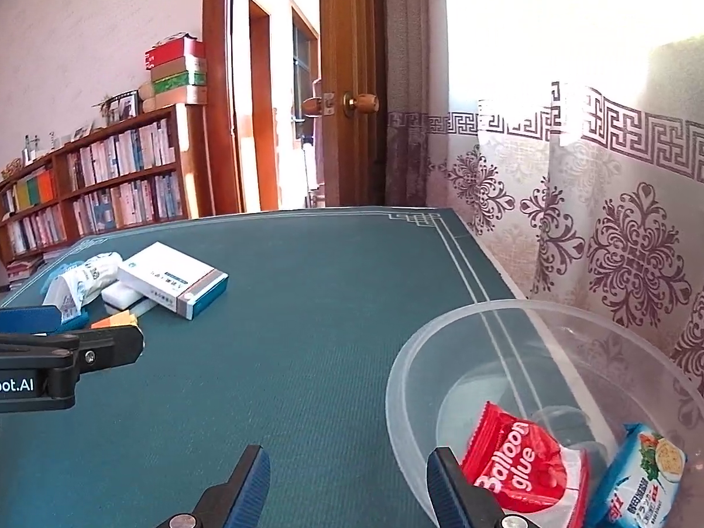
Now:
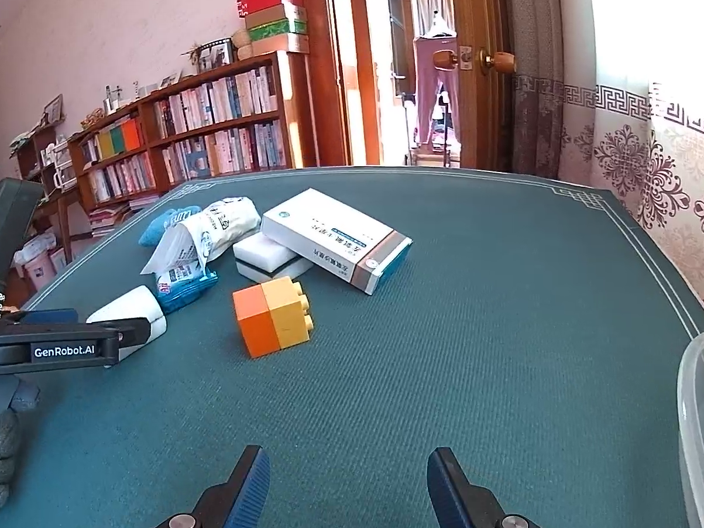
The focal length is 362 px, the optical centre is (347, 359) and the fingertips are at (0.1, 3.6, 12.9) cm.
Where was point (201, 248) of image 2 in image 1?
[76, 295]
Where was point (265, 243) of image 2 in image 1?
[122, 288]
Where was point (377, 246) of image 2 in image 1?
[197, 282]
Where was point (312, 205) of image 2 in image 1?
[154, 256]
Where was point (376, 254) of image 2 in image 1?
[194, 289]
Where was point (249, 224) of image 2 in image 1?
[115, 274]
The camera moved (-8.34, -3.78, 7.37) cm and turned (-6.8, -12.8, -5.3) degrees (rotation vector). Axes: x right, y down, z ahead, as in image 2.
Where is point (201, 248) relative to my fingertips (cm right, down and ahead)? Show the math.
Same point in image 1: (76, 295)
Lens distortion: too large to triangulate
Depth ≈ 25.3 cm
Right of the camera ≈ -11.2 cm
Down from the camera ≈ -8.5 cm
From the fingertips = (right, down, depth) - fingertips = (-11.2, -8.5, 25.3) - (0.1, 3.6, 12.9) = (-11.3, -12.1, 12.4) cm
Would closing now pinch that exact spot? no
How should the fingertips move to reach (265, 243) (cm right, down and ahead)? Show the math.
Same point in image 1: (122, 288)
Lens distortion: too large to triangulate
Depth ≈ 26.7 cm
Right of the camera ≈ -6.3 cm
Down from the camera ≈ -9.1 cm
From the fingertips = (right, down, depth) - fingertips = (-6.3, -9.1, 26.7) - (0.1, 3.6, 12.9) = (-6.4, -12.7, 13.8) cm
Would closing now pinch that exact spot? no
